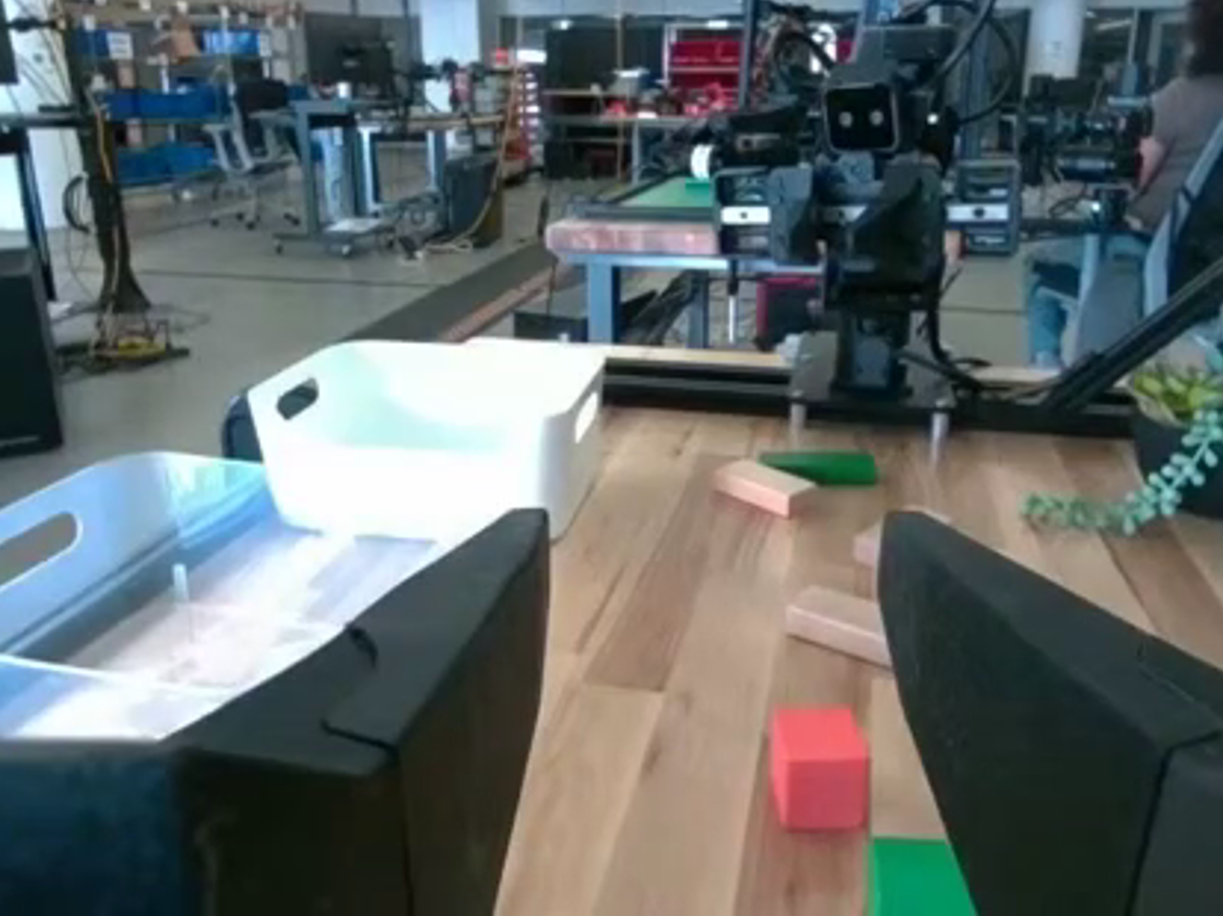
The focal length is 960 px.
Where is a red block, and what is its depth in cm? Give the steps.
Position in the image: (819, 749)
Endpoints: (819, 710), (819, 828)
Apparent span = 828 − 710 = 118 px
Actual span ≈ 4.1 cm
Depth = focal length × actual span / apparent span = 960 × 4.1 / 118 = 33.4 cm
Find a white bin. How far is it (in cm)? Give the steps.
Position in the image: (385, 462)
Endpoints: (257, 434), (597, 439)
Apparent span = √((597 − 257)² + (439 − 434)²) = 340 px
Actual span ≈ 20.4 cm
Depth = focal length × actual span / apparent span = 960 × 20.4 / 340 = 57.6 cm
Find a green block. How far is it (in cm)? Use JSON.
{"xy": [917, 858], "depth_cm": 30.0}
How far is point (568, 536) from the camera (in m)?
0.57
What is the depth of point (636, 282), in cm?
207.5
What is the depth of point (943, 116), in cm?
57.1
